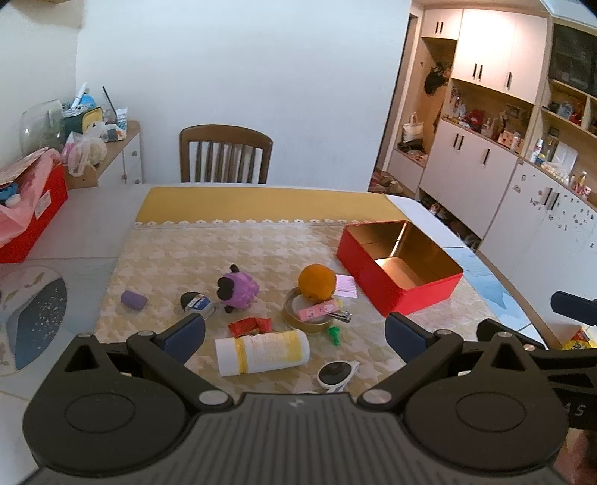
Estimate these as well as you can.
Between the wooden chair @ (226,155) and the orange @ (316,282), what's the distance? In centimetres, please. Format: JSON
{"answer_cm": 109.3}
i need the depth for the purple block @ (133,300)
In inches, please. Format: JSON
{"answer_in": 13.6}
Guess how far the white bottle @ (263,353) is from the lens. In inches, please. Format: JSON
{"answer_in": 11.5}
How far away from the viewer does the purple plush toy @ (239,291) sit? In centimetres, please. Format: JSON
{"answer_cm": 36.8}
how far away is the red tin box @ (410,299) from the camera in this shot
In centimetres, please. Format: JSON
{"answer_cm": 40.0}
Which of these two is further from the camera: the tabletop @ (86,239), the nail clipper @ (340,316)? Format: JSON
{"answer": "tabletop"}
